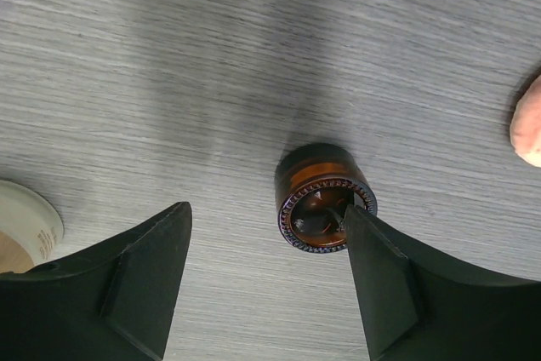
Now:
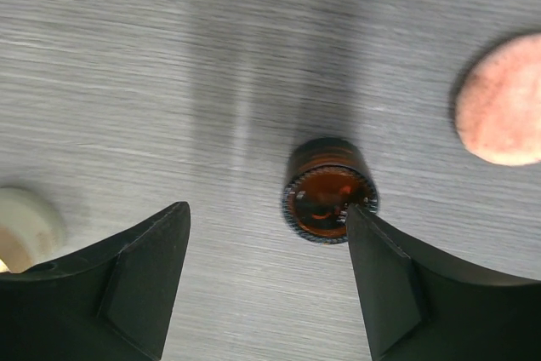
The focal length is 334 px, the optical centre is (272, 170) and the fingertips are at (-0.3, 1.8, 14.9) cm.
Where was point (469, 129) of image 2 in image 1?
[527, 134]
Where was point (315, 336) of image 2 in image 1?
[328, 323]
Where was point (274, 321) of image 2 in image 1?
[289, 311]
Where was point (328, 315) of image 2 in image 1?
[345, 304]
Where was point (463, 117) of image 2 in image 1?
[523, 122]
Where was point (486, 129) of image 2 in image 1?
out of view
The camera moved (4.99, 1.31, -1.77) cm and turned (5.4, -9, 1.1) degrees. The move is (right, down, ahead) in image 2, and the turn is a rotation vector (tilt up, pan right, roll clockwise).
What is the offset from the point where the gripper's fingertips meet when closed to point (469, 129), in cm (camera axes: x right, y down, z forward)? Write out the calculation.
Match in image 1: (527, 134)
Lens distortion: small
With the camera's turn undone = (527, 134) rotated by (-5.4, 9, -1.1) degrees = (619, 157)
Parallax in x = 619 - 469 = 150 px
Pixels from centre = 619 - 272 = 347 px
Depth = (focal length * move right - pixels from centre * move ahead) / parallax = (334 * 4.99 - 347 * (-1.77)) / 150 = (1666.66 - (-614.19)) / 150 = 2280.85 / 150 = 15.2 cm
Right of the camera = (x - centre x) * depth / focal length = (469 - 272) * 15.2 / 334 = 9.0 cm
Down from the camera = (y - centre y) * depth / focal length = (129 - 170) * 15.2 / 334 = -1.9 cm
From the fingertips = (right, down, depth) - fingertips = (9.0, -1.9, 15.2) - (-0.3, 1.8, 14.9) = (9.3, -3.7, 0.3) cm
Is that point where the fingertips would close? no
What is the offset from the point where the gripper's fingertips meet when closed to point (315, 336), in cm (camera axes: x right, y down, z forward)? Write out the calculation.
Match in image 1: (328, 323)
Lens distortion: small
With the camera's turn undone = (328, 323) rotated by (-5.4, 9, -1.1) degrees = (392, 369)
Parallax in x = 392 - 315 = 77 px
Pixels from centre = 392 - 272 = 120 px
Depth = (focal length * move right - pixels from centre * move ahead) / parallax = (334 * 4.99 - 120 * (-1.77)) / 77 = (1666.66 - (-212.4)) / 77 = 1879.06 / 77 = 24.4 cm
Right of the camera = (x - centre x) * depth / focal length = (315 - 272) * 24.4 / 334 = 3.1 cm
Down from the camera = (y - centre y) * depth / focal length = (336 - 170) * 24.4 / 334 = 12.1 cm
From the fingertips = (right, down, depth) - fingertips = (3.1, 12.1, 24.4) - (-0.3, 1.8, 14.9) = (3.4, 10.3, 9.5) cm
Is that point where the fingertips would close? no
